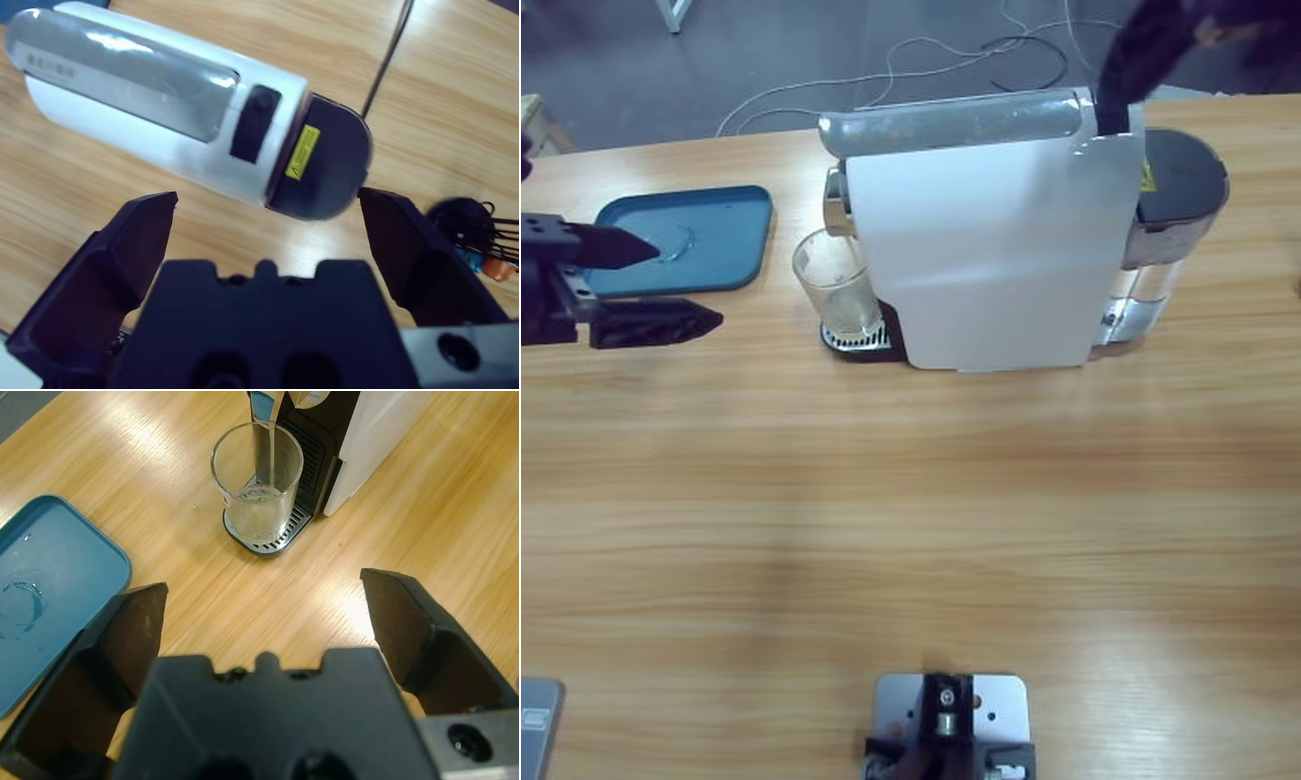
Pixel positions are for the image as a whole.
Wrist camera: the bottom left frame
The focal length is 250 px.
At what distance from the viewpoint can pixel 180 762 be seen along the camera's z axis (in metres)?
0.040

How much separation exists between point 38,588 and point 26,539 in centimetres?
6.7

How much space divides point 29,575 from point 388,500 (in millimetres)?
437

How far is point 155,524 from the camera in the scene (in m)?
0.309

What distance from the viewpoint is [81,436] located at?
13.58 inches

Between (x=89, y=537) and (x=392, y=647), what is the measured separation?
1.112ft

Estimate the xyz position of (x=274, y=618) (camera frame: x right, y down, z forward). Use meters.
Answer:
(0.016, 0.037, 0.276)

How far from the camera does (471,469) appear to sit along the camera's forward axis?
0.319 metres

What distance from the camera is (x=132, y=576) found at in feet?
0.959

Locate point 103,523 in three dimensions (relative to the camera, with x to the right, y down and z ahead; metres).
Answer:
(-0.189, -0.074, 0.310)

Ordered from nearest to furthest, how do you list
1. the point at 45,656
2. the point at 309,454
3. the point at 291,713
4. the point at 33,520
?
the point at 291,713 → the point at 309,454 → the point at 45,656 → the point at 33,520

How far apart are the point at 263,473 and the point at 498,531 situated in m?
0.290

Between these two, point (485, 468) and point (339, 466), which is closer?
point (339, 466)

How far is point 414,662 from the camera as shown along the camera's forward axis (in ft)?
0.259

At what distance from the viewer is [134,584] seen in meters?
0.290

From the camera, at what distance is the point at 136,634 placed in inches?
3.58

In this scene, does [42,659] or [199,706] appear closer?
[199,706]

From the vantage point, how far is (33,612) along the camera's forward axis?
11.06 inches

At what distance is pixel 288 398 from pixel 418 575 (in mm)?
230

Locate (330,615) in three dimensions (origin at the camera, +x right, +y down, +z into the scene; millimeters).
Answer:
(80, 33, 275)

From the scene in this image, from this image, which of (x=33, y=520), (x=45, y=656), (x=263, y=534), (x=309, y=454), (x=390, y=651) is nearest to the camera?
(x=390, y=651)

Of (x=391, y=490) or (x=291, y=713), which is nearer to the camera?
(x=291, y=713)

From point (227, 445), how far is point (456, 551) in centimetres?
28.0
